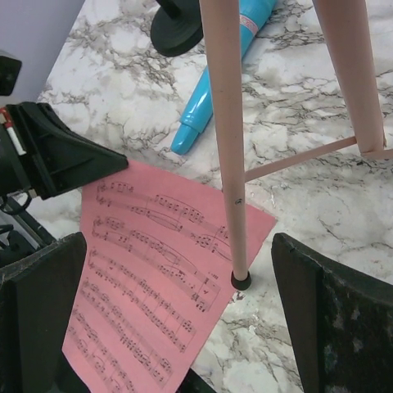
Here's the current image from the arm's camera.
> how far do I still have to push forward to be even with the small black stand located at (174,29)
400 mm
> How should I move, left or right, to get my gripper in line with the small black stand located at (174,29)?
left
